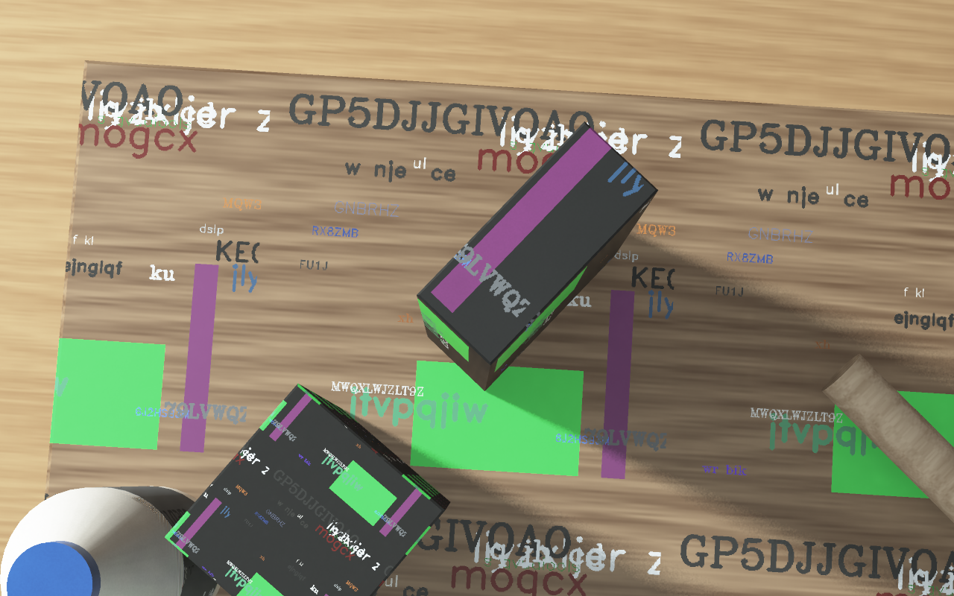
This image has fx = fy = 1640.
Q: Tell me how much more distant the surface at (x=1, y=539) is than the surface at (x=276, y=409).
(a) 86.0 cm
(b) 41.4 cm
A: a
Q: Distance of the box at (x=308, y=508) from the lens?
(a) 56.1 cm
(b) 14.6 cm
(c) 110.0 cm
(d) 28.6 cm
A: a
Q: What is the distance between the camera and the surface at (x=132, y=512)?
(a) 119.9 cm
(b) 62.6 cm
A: b
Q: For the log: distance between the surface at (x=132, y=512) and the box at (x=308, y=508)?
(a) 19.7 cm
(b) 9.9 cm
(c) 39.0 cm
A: b
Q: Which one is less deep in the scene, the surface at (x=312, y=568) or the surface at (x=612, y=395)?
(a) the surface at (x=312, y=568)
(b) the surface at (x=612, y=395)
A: a
